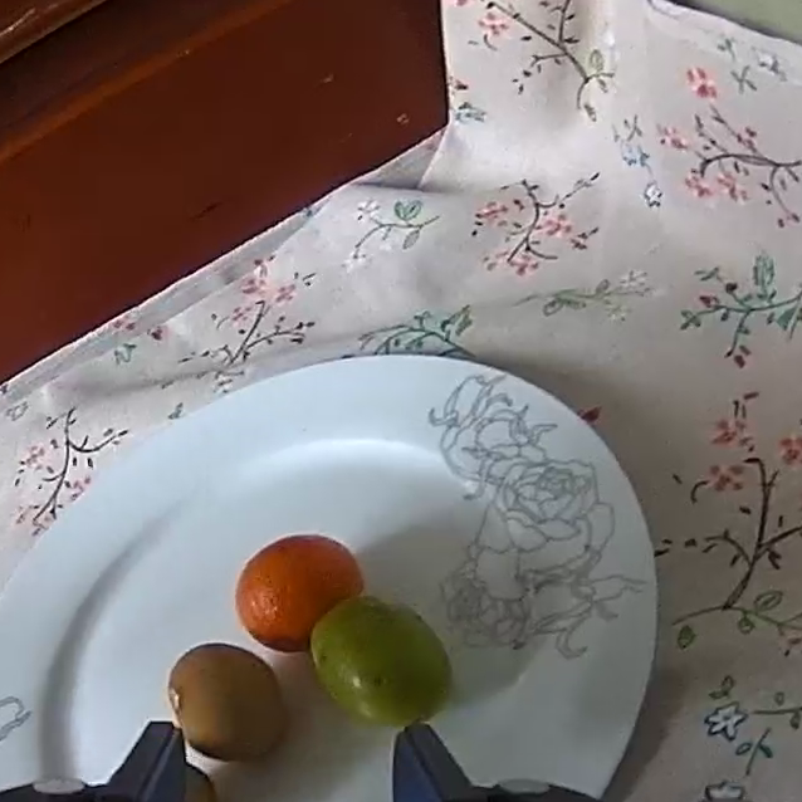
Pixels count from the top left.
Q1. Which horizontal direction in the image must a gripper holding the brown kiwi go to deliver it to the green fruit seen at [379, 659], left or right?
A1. Right.

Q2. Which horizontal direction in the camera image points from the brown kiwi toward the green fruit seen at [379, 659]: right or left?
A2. Right.

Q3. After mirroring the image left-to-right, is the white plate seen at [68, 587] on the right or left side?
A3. Right.

